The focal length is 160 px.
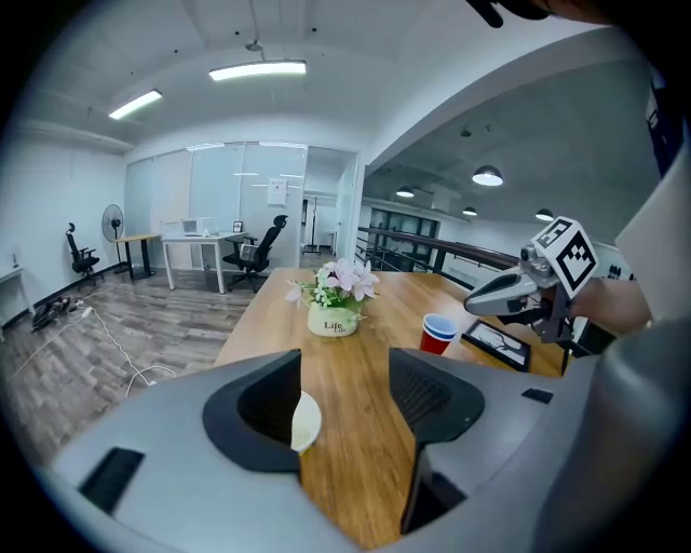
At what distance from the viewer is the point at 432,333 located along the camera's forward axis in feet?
0.963

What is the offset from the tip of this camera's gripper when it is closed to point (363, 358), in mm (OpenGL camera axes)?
(29, -127, -212)

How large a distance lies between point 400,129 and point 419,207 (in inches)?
162.56

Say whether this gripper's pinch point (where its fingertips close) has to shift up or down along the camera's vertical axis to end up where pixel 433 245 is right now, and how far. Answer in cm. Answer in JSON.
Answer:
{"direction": "up", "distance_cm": 27.7}

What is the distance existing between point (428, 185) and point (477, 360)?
607.8 cm

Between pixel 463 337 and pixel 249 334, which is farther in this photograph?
pixel 463 337

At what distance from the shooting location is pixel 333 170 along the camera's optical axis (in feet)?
11.974

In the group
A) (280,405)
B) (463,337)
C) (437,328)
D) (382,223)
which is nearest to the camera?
(280,405)

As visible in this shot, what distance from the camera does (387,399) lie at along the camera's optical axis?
23.2 cm

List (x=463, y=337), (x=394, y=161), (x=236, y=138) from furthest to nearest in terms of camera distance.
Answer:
(x=394, y=161), (x=236, y=138), (x=463, y=337)

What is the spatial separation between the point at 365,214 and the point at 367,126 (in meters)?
3.103

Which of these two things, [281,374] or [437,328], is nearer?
[281,374]

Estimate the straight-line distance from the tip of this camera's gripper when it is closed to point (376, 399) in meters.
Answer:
0.204

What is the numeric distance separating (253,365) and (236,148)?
3.680 metres

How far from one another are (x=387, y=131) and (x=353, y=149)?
2.546 ft

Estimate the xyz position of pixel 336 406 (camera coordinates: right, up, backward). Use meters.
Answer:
(-0.015, -0.210, -0.214)

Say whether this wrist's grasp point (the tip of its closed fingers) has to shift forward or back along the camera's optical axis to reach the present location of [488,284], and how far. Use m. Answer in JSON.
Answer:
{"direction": "forward", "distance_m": 0.098}

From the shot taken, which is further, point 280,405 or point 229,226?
point 229,226

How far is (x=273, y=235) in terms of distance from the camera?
82.51 inches

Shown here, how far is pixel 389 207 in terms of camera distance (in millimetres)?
5430

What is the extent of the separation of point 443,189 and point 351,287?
629.4 centimetres

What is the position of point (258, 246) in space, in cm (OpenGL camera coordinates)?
(-118.4, 36.2, -204.6)

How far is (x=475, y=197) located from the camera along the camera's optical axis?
4.622 meters

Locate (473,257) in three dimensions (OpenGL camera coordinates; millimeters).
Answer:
(779, 97, -844)

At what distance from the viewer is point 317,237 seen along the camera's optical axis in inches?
198.18

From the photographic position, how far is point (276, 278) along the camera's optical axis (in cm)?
68.6

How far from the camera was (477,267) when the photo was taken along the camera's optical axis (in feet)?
14.857
